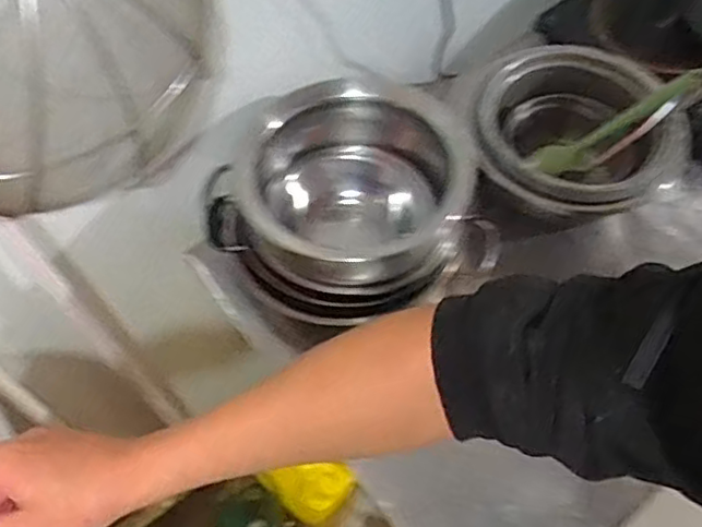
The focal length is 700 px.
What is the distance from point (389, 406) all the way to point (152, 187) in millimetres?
541

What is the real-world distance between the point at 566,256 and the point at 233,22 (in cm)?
51.8

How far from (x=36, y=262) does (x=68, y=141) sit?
0.205 m

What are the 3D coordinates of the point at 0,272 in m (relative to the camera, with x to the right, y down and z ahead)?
(-0.391, 0.009, 0.796)

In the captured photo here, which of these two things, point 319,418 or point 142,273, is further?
point 142,273

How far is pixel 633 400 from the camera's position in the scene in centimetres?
31.7

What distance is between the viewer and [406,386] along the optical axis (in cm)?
43.4

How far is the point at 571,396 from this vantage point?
1.151 feet

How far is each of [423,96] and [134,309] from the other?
55.7 centimetres

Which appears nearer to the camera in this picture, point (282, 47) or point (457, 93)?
point (282, 47)

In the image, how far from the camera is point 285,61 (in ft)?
2.888

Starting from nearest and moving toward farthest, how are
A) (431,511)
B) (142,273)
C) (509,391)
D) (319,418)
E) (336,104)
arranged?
(509,391)
(319,418)
(431,511)
(336,104)
(142,273)

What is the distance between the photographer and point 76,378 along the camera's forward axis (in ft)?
3.326

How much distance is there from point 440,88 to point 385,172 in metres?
0.207

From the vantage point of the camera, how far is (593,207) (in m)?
0.816

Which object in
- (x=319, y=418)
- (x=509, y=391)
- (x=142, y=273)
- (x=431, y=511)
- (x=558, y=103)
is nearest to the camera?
(x=509, y=391)

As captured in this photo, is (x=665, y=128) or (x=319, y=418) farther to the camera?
(x=665, y=128)

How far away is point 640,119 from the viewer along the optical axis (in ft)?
2.818

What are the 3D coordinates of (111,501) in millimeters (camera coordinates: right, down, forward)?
(-156, 155, 470)

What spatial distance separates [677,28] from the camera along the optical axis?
0.939m

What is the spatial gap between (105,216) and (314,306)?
345mm

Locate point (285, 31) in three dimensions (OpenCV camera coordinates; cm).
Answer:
(-7.9, -28.0, 83.7)

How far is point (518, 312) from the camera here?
379mm
